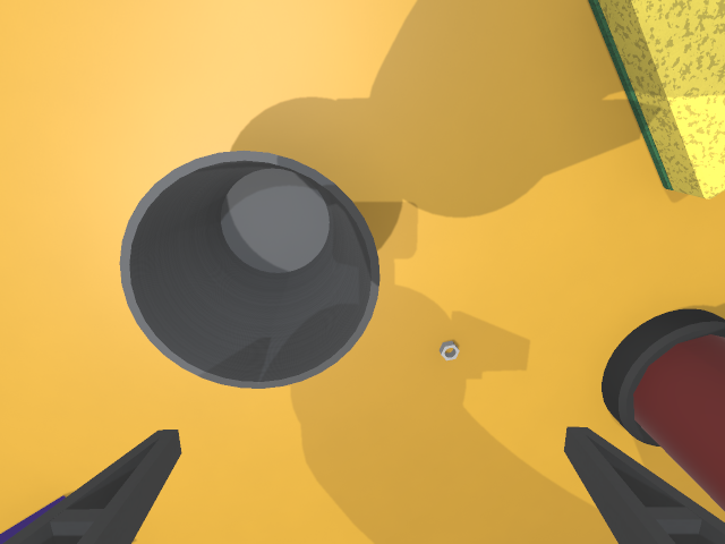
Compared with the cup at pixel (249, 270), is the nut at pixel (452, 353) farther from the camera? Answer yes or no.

Yes

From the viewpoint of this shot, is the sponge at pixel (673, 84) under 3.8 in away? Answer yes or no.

No

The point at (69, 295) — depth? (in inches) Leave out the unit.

9.2

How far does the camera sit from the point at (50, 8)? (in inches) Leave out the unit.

7.4

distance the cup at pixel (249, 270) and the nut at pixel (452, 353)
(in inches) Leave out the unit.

5.0

